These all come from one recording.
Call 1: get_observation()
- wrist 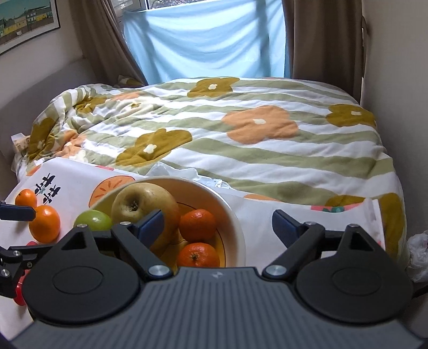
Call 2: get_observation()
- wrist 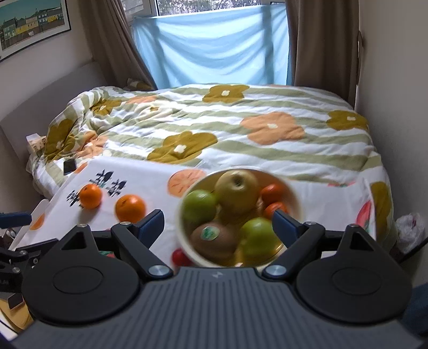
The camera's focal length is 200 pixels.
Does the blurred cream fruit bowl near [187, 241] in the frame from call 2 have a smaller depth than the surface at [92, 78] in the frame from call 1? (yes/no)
yes

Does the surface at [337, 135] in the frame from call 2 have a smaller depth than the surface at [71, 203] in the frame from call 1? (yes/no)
no

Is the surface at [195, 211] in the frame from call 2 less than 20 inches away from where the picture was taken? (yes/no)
yes

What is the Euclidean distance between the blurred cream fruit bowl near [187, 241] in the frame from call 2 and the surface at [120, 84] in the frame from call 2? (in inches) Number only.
75

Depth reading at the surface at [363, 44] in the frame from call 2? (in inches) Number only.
32

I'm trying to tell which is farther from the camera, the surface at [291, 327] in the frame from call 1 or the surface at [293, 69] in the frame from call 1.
surface at [293, 69] in the frame from call 1

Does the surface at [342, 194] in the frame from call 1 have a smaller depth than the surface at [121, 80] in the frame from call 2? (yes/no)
yes

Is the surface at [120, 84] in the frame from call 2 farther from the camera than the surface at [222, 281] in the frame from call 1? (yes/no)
yes

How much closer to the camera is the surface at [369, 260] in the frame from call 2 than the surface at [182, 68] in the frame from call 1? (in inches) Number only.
55

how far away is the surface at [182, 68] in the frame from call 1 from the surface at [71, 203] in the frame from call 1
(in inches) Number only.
57

